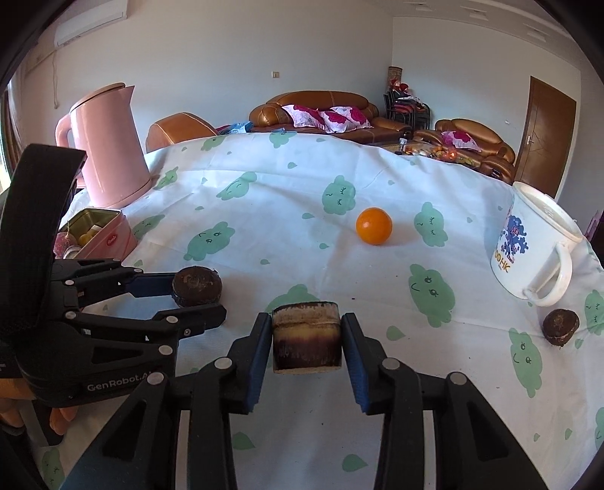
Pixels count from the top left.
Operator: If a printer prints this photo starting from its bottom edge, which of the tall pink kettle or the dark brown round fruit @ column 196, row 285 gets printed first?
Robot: The dark brown round fruit.
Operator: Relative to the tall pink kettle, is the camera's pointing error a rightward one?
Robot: Yes.
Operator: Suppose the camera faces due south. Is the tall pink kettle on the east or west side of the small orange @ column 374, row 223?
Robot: East.
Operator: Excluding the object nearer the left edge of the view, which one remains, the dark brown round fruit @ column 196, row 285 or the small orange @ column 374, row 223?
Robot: The small orange.
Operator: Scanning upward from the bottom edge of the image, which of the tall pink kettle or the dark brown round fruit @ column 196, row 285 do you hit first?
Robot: The dark brown round fruit.
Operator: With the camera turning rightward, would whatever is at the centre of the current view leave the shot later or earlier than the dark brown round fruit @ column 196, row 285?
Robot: Later.
